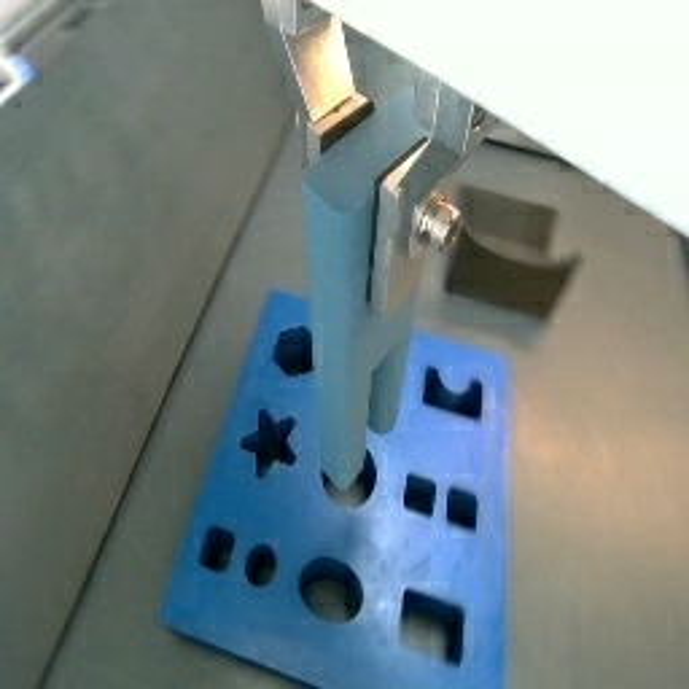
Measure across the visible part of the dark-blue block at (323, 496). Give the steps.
Real span ≈ 22.5 cm
Edge pixels: (211, 465), (503, 548)
Span in pixels = √((503 - 211)² + (548 - 465)²) = 304 px
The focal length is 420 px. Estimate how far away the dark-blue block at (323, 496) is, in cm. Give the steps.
Depth = focal length × real span / span in pixels = 420 × 22.5 / 304 = 31.1 cm
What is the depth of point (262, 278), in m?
0.48
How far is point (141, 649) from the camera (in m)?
0.31
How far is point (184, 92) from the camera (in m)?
0.46
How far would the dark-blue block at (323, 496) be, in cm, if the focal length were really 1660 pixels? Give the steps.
Depth = focal length × real span / span in pixels = 1660 × 22.5 / 304 = 122.9 cm
